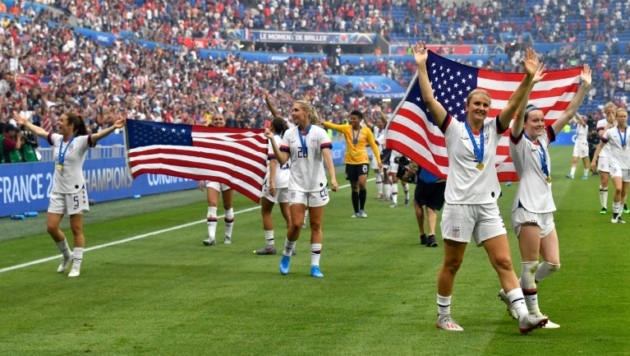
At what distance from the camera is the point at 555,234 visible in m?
9.38

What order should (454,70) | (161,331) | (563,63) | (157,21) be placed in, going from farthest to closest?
(563,63) → (157,21) → (454,70) → (161,331)

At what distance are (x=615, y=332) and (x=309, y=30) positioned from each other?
70.9 m

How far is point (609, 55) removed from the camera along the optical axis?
76.9 metres

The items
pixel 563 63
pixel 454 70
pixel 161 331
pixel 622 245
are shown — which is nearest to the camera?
pixel 161 331

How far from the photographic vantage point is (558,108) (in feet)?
37.8

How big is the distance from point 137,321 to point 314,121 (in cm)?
411

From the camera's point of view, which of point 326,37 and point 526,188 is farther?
point 326,37

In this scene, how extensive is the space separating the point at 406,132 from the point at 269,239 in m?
5.18

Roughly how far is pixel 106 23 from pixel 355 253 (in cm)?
3747

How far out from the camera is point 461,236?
8414mm

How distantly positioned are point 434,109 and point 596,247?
8097 mm

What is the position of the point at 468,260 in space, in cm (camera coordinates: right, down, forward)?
(227, 121, 1428)

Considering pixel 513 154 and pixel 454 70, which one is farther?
pixel 454 70

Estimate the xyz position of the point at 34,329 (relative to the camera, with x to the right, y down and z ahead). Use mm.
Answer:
(-2713, 1464, 9359)

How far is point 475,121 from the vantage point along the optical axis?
837 centimetres

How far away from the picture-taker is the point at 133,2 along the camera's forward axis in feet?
193

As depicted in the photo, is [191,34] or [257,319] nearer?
[257,319]

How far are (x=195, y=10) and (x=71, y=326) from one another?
58412mm

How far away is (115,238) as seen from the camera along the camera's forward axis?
59.2 feet

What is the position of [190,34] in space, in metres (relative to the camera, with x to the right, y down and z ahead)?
(-8.11, -9.29, 62.81)

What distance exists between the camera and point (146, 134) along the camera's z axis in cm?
1673

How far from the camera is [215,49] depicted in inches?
2472
